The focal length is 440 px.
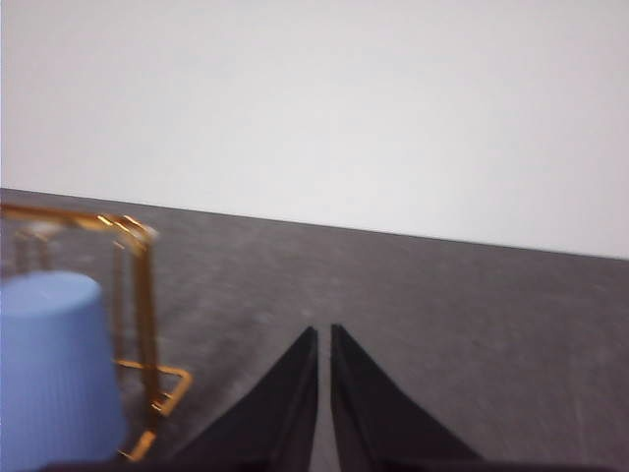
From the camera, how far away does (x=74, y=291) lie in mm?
257

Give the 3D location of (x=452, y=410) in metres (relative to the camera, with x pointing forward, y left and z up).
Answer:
(0.381, -0.111, -0.151)

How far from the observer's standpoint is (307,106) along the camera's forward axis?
712mm

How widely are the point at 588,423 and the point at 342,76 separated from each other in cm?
54.4

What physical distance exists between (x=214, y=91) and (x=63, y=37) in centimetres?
28.2

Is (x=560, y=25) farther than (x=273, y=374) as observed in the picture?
Yes

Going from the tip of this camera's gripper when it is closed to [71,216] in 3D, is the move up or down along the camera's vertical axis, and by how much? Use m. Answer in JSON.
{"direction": "up", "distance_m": 0.041}

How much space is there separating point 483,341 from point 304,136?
42.7cm

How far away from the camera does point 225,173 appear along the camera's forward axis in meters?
0.783

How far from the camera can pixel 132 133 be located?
792 millimetres

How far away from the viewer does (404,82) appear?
2.196 feet

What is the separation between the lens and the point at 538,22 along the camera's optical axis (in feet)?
1.993

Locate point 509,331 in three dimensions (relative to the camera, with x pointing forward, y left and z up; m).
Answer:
(0.494, -0.208, -0.108)

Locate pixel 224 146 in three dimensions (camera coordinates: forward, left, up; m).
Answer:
(0.765, 0.169, 0.153)

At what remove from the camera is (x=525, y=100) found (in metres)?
0.644

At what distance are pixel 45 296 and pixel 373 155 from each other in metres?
0.555

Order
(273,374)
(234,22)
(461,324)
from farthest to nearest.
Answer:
1. (234,22)
2. (461,324)
3. (273,374)

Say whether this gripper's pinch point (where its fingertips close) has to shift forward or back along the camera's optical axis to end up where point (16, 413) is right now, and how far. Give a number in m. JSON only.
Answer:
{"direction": "forward", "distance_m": 0.103}

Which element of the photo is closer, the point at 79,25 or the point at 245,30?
the point at 245,30

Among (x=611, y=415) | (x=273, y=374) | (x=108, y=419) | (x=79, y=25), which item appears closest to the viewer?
(x=273, y=374)

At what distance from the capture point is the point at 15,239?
26.13 inches

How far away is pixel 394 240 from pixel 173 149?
1.375 ft

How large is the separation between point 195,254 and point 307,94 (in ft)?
0.999

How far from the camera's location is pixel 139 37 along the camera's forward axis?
0.730 m

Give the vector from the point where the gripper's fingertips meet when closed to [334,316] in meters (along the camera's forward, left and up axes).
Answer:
(0.385, -0.013, -0.064)

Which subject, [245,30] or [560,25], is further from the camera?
[245,30]

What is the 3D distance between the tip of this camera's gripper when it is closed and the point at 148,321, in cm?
23.1
